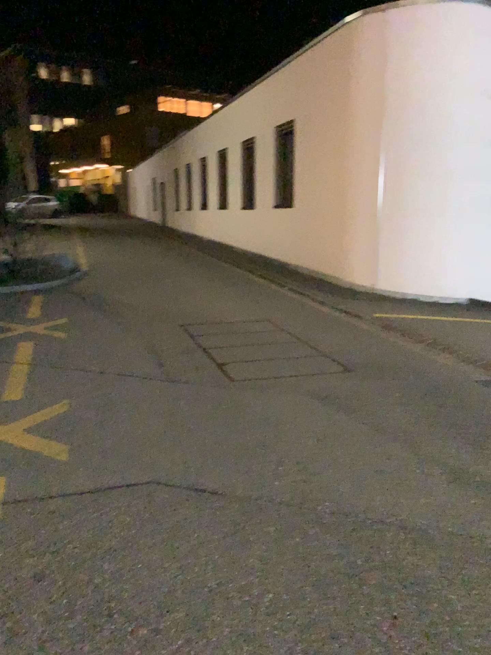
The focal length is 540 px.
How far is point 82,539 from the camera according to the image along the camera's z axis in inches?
96.3

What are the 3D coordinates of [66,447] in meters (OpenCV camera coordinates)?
(-1.08, 0.77, 3.30)

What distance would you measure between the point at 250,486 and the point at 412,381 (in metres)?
2.40

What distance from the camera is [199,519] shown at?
2.63m

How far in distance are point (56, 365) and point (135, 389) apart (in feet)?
3.10

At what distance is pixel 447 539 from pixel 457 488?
512mm

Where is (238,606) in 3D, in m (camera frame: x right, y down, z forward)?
(-0.03, 1.09, 2.07)

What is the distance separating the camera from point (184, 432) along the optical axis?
11.8 feet

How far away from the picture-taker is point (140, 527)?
2.55m

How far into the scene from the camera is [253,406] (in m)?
4.07

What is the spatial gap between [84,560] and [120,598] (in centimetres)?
30

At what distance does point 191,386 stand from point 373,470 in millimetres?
1805

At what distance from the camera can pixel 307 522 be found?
8.65 ft

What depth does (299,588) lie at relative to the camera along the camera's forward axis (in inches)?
85.7

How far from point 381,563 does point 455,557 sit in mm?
344

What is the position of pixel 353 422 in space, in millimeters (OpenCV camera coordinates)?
(769, 722, 3850)

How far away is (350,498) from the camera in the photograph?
2.85m

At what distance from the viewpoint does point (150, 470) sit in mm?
3072
